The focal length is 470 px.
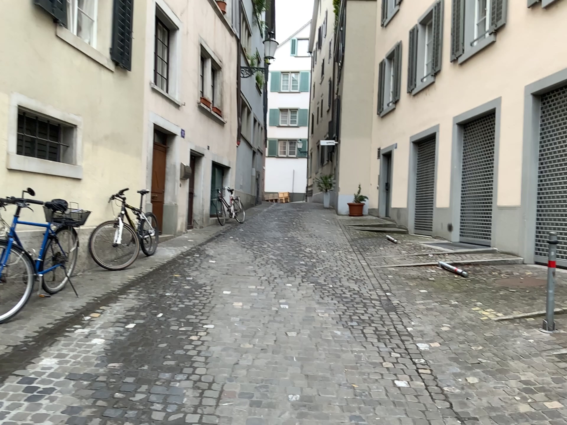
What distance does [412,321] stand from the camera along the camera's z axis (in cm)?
448

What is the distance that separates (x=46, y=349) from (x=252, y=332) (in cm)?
159

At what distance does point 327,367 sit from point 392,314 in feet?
5.08

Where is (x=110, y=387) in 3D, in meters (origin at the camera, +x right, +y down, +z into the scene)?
(-1.04, 1.08, 2.92)

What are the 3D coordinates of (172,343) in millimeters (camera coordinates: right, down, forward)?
(-835, 1026, 3711)

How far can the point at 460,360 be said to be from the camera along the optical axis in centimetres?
353

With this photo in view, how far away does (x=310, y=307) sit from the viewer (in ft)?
16.0

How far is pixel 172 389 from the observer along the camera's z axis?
293 cm

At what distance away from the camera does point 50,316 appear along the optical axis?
165 inches

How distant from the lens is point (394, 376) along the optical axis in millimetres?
3262

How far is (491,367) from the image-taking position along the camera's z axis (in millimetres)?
3398

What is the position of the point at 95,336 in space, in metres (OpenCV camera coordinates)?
(-1.47, 0.99, 3.78)

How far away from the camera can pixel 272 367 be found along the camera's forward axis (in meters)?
3.33

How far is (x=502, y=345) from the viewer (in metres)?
3.79
